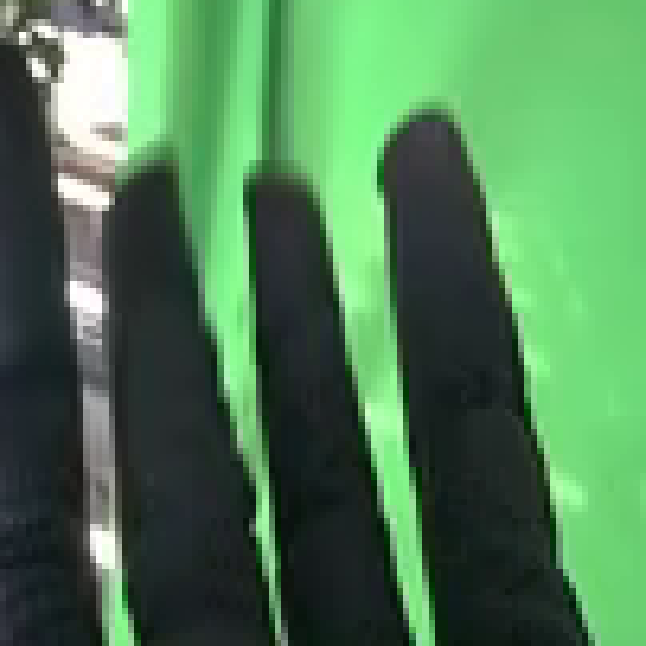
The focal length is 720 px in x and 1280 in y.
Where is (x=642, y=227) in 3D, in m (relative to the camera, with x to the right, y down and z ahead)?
(0.473, -0.081, 1.070)

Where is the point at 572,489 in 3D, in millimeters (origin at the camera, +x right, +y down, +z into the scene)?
(379, 141, 1112)

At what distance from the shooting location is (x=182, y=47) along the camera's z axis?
3.902 ft

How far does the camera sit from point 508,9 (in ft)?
3.572

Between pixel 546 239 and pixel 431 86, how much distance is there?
221 millimetres

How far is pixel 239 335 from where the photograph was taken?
1.238 metres

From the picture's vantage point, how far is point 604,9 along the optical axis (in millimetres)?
1055

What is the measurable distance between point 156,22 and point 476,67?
0.521 metres

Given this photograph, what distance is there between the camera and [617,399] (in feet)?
3.591

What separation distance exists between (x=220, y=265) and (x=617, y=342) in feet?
2.083

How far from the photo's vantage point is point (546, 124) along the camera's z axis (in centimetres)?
109.4

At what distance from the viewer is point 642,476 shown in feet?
3.588

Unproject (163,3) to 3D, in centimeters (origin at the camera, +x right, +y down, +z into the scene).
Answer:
(-26.5, -29.8, 117.7)

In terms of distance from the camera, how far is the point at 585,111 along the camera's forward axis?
3.537ft

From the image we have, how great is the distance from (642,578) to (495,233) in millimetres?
364

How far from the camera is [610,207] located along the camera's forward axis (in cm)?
108.0
